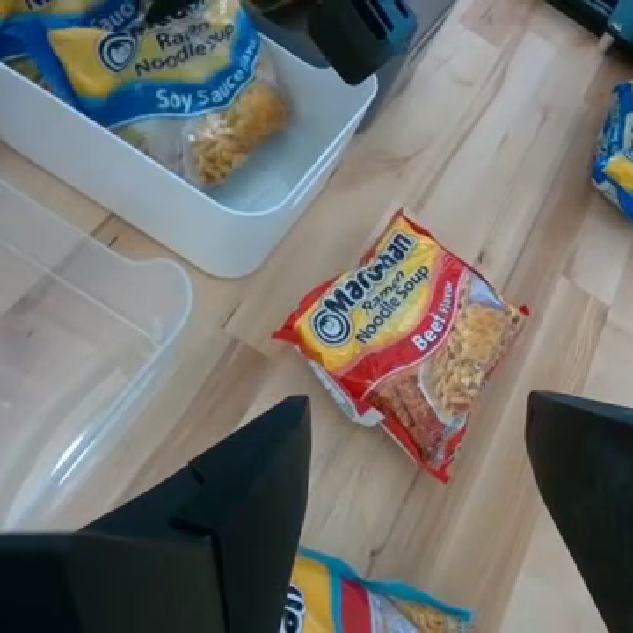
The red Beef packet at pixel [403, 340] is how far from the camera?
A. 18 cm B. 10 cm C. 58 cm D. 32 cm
D.
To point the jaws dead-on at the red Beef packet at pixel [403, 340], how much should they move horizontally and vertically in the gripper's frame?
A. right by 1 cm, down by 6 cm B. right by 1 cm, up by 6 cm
A.
